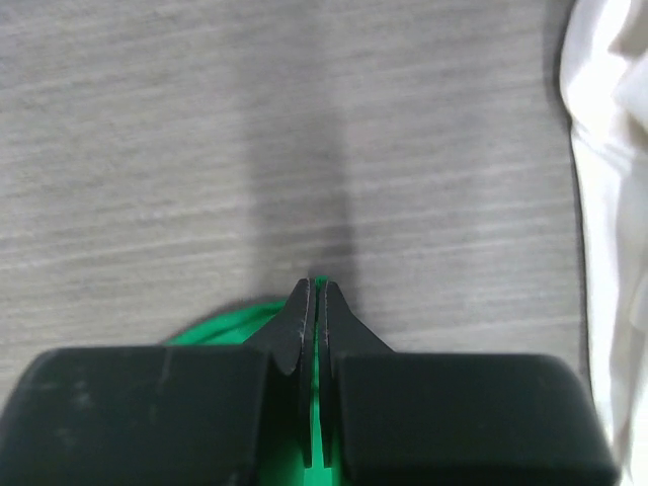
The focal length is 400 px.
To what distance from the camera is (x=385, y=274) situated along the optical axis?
150 millimetres

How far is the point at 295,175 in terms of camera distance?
14.4 cm

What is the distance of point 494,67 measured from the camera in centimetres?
13.2

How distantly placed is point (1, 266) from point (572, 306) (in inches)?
8.93

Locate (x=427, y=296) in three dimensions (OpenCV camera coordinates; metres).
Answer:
(0.039, 0.020, 0.151)

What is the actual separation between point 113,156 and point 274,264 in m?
0.073

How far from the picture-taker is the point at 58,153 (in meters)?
0.149

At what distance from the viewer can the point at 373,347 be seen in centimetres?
8.5

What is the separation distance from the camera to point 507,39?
0.425 ft

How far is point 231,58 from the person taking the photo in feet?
0.449

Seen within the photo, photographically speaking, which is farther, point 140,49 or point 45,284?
point 45,284

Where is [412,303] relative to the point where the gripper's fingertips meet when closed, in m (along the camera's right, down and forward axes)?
(0.036, 0.005, 0.002)

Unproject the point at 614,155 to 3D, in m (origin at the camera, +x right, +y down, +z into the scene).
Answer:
(0.096, -0.029, 0.130)

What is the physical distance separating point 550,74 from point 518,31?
0.058 ft

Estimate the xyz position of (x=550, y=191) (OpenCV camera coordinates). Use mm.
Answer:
(79, -18, 139)

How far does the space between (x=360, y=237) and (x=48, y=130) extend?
0.124 metres

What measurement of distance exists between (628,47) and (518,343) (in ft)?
0.343

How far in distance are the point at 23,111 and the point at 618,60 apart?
203 mm

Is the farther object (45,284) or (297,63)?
(45,284)

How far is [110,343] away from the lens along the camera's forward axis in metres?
0.166

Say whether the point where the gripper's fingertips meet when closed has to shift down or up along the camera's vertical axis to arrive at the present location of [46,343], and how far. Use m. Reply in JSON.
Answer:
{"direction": "down", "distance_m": 0.025}

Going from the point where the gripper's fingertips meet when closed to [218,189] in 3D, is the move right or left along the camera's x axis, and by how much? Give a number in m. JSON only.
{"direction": "left", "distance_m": 0.037}

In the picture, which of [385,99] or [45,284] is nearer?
[385,99]

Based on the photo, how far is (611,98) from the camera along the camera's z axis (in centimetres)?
12.2

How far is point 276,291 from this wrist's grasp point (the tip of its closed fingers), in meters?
0.017
